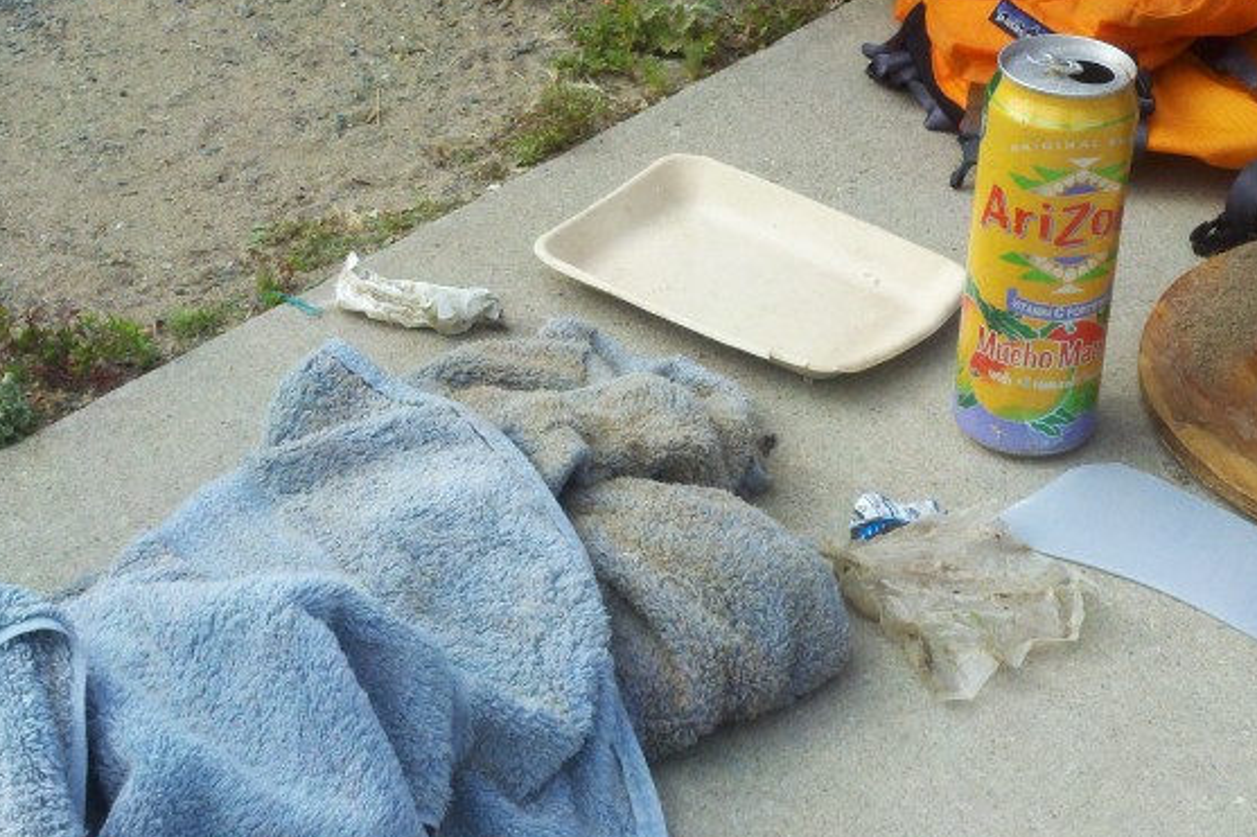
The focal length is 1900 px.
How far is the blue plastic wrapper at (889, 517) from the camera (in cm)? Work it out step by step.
Edge pixels: (848, 536), (938, 504)
Actual span ≈ 12.5 cm
Span in pixels = sqrt((938 - 848)^2 + (536 - 504)^2) = 96 px
Distance from the camera = focal length * actual span / span in pixels = 1900 * 12.5 / 96 = 247.4 cm
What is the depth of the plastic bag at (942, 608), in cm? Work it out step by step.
Edge pixels: (909, 663), (1076, 570)
Actual span ≈ 24.0 cm
Span in pixels = sqrt((1076 - 909)^2 + (663 - 570)^2) = 191 px
Distance from the camera = focal length * actual span / span in pixels = 1900 * 24.0 / 191 = 238.7 cm
